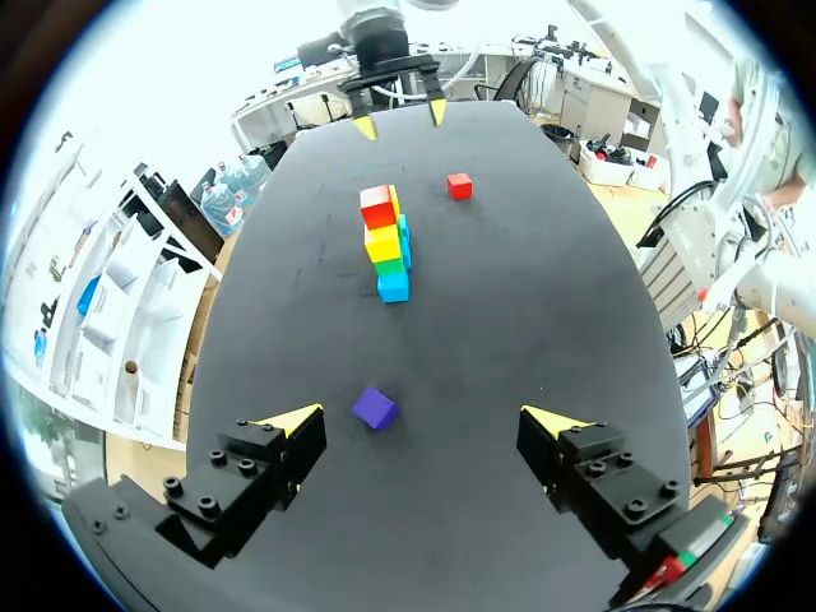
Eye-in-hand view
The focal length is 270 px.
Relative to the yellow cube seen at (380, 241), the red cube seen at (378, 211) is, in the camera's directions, 1 millimetre left, 27 millimetres up and 14 millimetres back.
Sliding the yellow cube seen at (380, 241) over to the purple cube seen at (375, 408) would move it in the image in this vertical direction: down.
